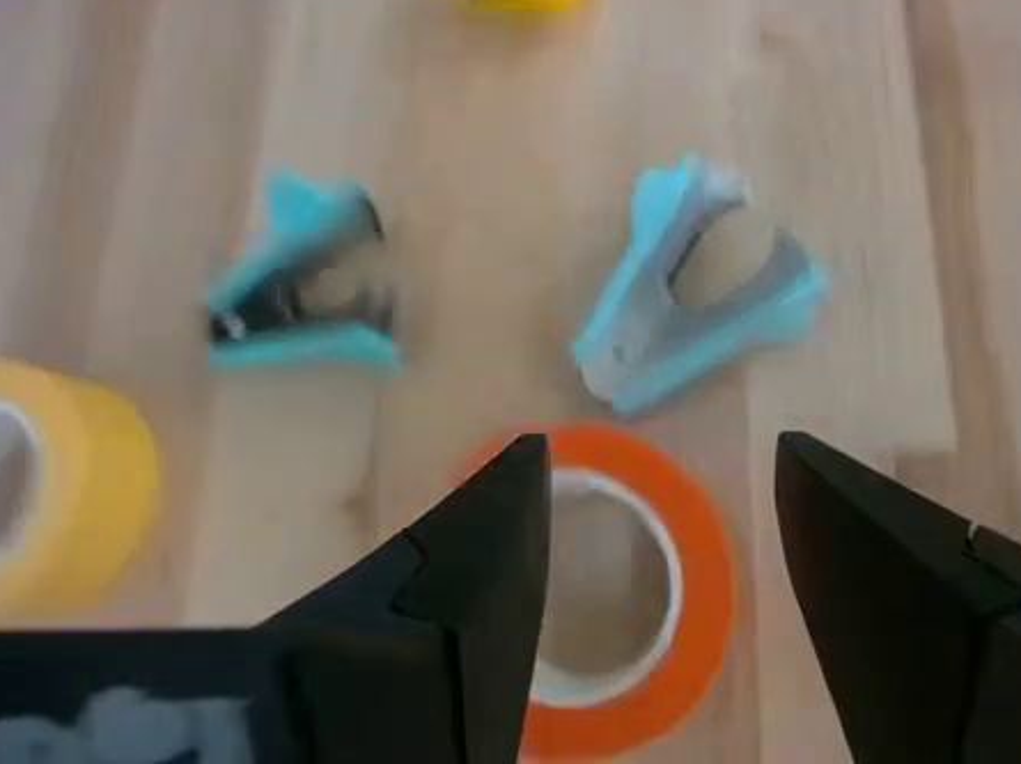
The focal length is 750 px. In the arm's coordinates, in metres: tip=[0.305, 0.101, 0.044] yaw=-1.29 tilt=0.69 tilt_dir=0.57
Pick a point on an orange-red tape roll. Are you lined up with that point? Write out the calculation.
Orange-red tape roll: pixel (687, 604)
Where the gripper would land if lowered vertically: (710, 502)
Offset right in the image: about -0.006 m
Offset up in the image: about -0.020 m
Image right, in the arm's axes = (cos(yaw), sin(yaw)) = (cos(-1.29), sin(-1.29)) = (0.277, -0.961)
Image up, in the arm's axes = (-sin(yaw), cos(yaw)) = (0.961, 0.277)
Move = offset right * image right + offset up * image up = -0.006 * (0.277, -0.961) + (-0.020) * (0.961, 0.277) = (-0.021, 0.000) m
New position = tip + move = (0.305, 0.101) + (-0.021, 0.000) = (0.284, 0.101) m
Distance to move = sqrt((-0.021)^2 + 0.000^2) = 0.021 m
Lined up (within 0.02 m)? 0.021 >= 0.02, so no
